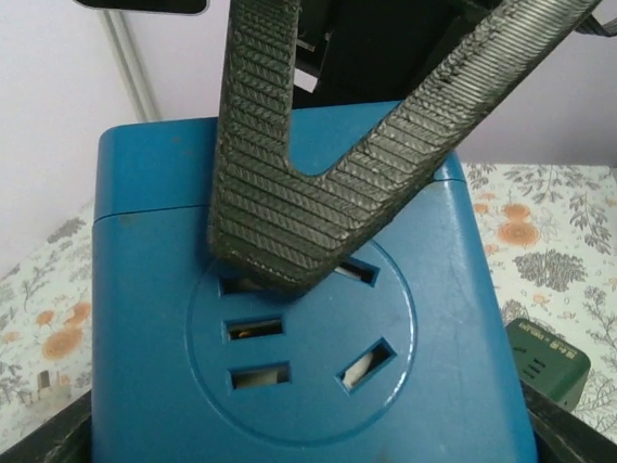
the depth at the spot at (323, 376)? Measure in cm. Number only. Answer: 6.4
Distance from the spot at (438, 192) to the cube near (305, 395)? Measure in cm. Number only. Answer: 3.7
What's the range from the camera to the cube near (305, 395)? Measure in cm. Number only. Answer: 6.3
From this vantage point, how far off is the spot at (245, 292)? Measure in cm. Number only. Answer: 6.8
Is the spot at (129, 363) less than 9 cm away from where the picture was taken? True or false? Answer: true
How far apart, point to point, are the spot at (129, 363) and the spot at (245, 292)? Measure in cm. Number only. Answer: 1.8
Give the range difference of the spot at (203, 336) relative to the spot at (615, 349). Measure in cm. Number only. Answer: -31.1
